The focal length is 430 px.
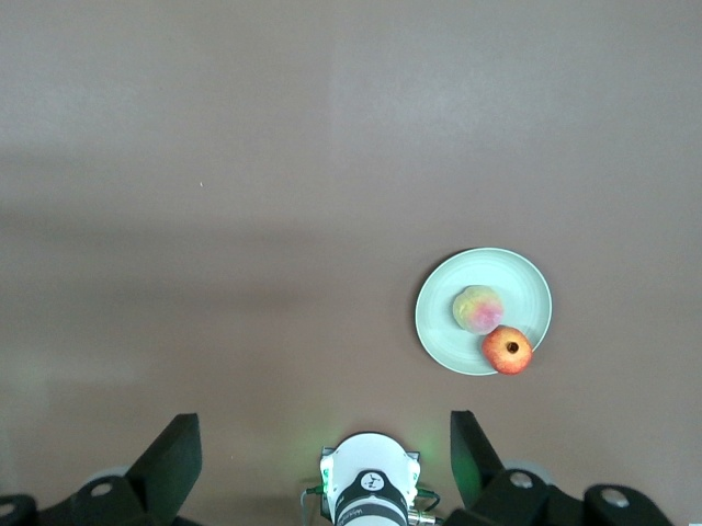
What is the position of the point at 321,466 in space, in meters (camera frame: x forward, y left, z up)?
(0.790, 0.059, -0.377)

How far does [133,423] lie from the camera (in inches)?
31.32

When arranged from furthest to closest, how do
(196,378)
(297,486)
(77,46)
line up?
1. (297,486)
2. (196,378)
3. (77,46)

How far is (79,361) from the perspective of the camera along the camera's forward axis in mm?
766

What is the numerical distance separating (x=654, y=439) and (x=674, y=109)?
0.584 meters

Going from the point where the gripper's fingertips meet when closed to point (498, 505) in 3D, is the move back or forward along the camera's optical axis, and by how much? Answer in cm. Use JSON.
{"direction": "back", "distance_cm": 7.0}

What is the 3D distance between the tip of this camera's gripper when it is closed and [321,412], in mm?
655

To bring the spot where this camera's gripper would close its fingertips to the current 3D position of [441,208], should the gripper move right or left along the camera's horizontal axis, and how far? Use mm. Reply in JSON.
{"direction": "right", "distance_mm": 152}

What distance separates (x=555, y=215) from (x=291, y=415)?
579 millimetres

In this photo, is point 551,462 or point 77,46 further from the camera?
point 551,462

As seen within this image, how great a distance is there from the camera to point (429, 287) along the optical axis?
703 mm

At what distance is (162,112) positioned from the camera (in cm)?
65.4

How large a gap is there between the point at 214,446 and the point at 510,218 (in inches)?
26.74

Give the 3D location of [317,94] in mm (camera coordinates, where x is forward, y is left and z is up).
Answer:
(643, 55, 259)

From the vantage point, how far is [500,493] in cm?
9.9

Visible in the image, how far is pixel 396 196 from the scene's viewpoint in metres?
0.679

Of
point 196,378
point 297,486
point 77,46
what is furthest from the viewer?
point 297,486

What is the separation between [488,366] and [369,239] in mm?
304

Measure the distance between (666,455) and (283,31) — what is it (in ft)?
3.270

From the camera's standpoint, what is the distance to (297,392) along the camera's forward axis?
77.1cm

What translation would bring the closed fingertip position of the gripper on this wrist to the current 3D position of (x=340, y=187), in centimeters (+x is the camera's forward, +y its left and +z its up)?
(51.4, 1.0, 18.2)

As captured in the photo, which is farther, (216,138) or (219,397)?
(219,397)

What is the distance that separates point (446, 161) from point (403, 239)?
0.141 meters

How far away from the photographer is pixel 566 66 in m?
0.625

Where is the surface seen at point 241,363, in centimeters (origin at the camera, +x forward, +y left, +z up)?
(75.9, 20.0, -17.7)

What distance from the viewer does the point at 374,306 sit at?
727 millimetres
